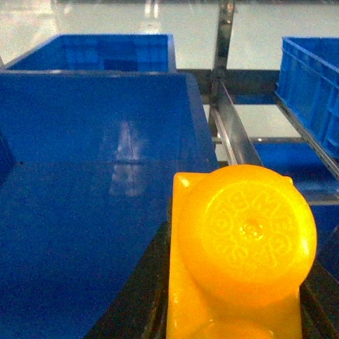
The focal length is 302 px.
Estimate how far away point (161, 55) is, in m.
0.883
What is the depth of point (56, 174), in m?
0.530
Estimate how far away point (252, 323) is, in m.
0.069
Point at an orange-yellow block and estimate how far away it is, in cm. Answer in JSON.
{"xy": [244, 238], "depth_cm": 6.4}
